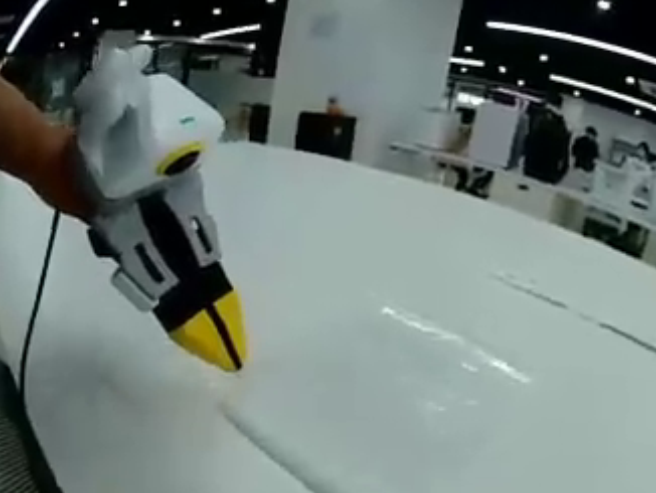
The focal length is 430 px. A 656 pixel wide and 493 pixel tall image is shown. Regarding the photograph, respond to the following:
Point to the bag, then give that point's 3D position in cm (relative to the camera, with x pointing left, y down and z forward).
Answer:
(409, 383), at (-6.5, 11.0, 32.6)

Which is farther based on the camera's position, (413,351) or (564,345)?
(564,345)

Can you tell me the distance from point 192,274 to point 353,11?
2.90 meters

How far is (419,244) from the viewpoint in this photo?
0.70 metres

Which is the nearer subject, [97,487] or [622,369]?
[97,487]

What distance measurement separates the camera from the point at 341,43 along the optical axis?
2.72 m

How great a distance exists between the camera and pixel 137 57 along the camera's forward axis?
0.20m

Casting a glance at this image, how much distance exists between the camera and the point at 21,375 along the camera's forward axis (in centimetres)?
27.1

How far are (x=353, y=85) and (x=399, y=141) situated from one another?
529mm

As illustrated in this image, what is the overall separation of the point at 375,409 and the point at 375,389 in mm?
25

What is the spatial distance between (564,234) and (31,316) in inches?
44.44

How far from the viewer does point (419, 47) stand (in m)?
2.88

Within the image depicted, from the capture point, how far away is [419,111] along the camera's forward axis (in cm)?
301.4

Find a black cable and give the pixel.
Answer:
(37, 314)

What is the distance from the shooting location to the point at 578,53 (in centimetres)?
410.0

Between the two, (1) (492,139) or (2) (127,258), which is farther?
(1) (492,139)

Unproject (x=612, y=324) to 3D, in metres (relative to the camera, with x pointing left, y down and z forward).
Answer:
(-0.396, 0.095, 0.493)

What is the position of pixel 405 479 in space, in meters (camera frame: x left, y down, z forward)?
(-0.045, 0.141, 0.227)

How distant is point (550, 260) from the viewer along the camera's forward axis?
2.436ft
